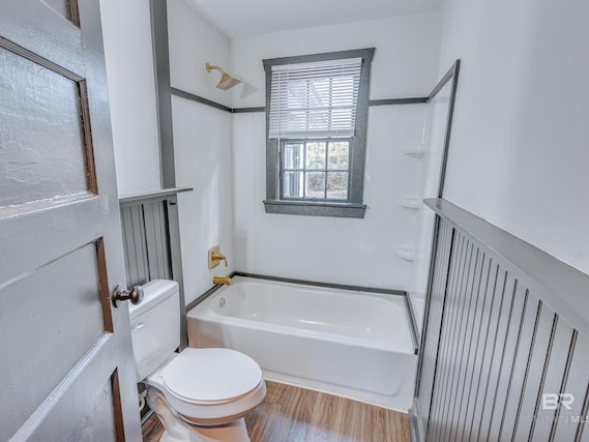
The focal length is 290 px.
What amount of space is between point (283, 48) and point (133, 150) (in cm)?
143

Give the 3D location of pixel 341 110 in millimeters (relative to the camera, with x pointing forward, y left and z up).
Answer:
(2182, -345, 829)

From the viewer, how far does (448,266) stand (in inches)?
47.2

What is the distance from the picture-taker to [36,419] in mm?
460

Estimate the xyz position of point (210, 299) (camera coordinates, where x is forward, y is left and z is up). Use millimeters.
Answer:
(2145, 631, -589)

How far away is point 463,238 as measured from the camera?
3.37ft

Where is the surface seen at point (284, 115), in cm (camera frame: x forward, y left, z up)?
(229, 9, 83)

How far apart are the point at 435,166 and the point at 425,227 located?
374mm

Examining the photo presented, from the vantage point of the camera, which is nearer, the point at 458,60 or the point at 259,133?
the point at 458,60

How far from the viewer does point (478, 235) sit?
2.46 feet

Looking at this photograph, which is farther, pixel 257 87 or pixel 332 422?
pixel 257 87

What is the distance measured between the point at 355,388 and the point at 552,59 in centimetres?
178

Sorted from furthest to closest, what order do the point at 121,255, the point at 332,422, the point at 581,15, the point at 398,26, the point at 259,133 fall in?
the point at 259,133
the point at 398,26
the point at 332,422
the point at 121,255
the point at 581,15

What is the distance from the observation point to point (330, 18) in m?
1.98

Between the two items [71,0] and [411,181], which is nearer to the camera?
[71,0]

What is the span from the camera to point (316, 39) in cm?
214

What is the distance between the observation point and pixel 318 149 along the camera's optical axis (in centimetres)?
233

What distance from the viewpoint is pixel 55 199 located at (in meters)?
0.52

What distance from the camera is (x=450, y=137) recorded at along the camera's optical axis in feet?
4.44

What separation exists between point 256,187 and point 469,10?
68.1 inches

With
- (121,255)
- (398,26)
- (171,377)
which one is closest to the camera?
(121,255)

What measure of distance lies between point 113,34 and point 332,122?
1448mm

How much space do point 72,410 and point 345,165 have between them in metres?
2.09
